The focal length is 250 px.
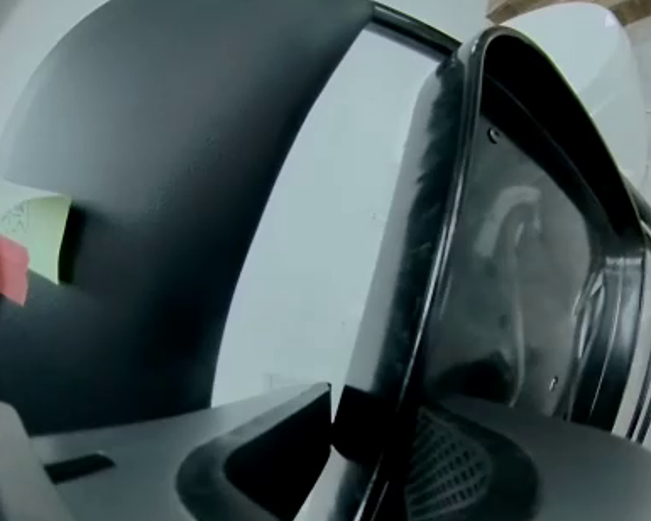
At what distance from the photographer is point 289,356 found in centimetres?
95.5

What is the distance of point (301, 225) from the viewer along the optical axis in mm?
894

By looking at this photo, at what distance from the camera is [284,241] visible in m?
0.891

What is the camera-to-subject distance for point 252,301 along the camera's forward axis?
903mm

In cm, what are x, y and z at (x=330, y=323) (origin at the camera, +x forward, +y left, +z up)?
(96.6, -1.7, -24.4)

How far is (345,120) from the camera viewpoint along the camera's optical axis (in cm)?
86.6

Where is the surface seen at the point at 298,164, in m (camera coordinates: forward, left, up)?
(0.861, 0.098, 0.331)

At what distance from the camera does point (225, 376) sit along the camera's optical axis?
36.26 inches

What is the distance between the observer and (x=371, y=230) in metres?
0.940

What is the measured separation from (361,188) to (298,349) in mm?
651

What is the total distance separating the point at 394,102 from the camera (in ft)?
2.904

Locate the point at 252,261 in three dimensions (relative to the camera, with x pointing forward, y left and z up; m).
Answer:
(0.879, 0.252, -0.003)

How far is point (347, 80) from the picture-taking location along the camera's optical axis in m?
0.846
